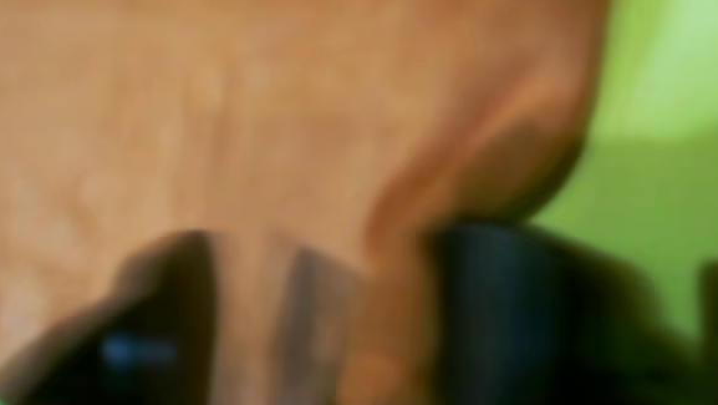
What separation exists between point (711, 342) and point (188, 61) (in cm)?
10.9

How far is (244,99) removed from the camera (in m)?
0.134

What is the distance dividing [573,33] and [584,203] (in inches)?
1.05

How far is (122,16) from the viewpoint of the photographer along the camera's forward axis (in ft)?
0.509

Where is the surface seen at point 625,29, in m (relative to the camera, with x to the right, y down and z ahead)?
(0.040, -0.025, 0.105)

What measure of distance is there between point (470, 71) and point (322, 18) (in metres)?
0.031

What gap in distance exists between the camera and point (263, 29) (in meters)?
0.135

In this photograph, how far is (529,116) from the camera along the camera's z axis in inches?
4.25

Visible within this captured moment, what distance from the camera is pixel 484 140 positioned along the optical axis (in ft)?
0.356

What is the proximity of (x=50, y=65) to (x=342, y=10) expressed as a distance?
0.078 meters

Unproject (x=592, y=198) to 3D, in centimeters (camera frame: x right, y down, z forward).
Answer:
(3.6, 0.0, 10.4)

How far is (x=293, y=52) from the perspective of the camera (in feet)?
0.426

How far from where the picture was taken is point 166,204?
0.457 feet

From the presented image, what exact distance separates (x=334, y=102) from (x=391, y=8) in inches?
0.74

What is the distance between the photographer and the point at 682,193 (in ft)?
0.329

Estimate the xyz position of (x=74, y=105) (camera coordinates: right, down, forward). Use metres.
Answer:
(-0.064, -0.022, 0.156)

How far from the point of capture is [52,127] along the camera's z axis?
158 millimetres

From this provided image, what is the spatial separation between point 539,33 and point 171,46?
76mm
